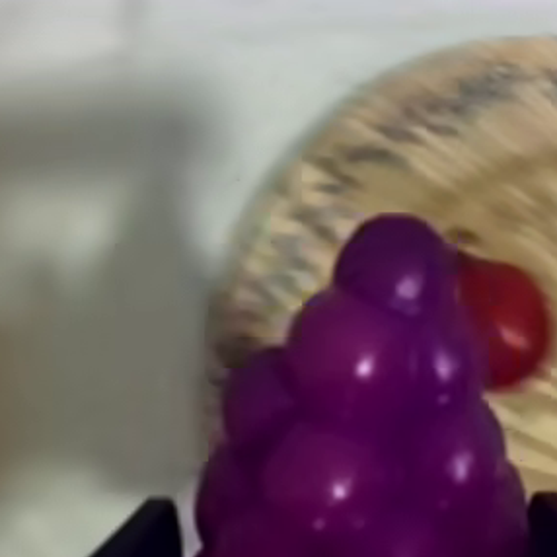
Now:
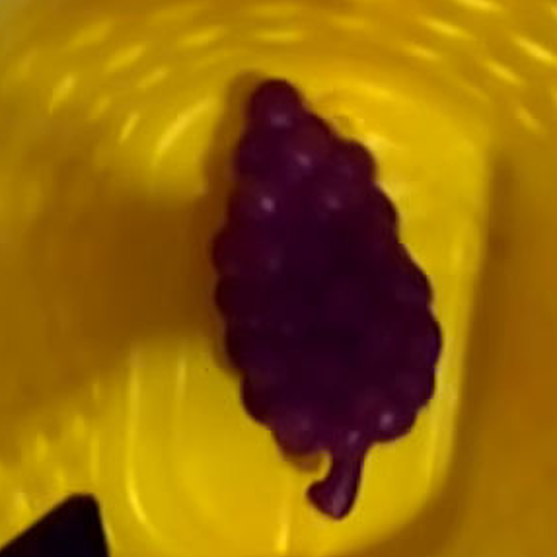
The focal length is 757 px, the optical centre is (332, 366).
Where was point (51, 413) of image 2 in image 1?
out of view
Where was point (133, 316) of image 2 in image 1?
out of view
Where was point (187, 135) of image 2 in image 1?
out of view
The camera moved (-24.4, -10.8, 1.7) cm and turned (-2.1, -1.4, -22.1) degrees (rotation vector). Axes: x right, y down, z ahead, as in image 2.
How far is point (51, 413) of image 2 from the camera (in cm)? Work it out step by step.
Match in image 1: out of view, so can't triangulate
Estimated depth ≈ 23.0 cm
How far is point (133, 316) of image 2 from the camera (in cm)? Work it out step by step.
Match in image 1: out of view, so can't triangulate
Estimated depth ≈ 26.3 cm
